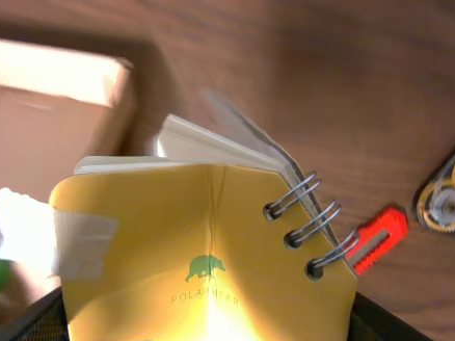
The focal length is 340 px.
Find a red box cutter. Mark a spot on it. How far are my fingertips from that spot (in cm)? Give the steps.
Where the fingertips would meet: pixel (204, 309), depth ≈ 9.5 cm
Red box cutter: pixel (382, 232), depth ≈ 26.4 cm
Forward = object depth − fingertip depth = 26.4 − 9.5 = 16.9 cm
Right of the fingertips ≈ 14.0 cm
Down from the fingertips ≈ 0.2 cm
Total distance = √(forward² + right² + down²) = √(16.9² + 14.0² + 0.2²) = 21.9 cm
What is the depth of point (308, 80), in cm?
25.8
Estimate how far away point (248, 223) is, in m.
0.084
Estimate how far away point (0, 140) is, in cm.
23.6
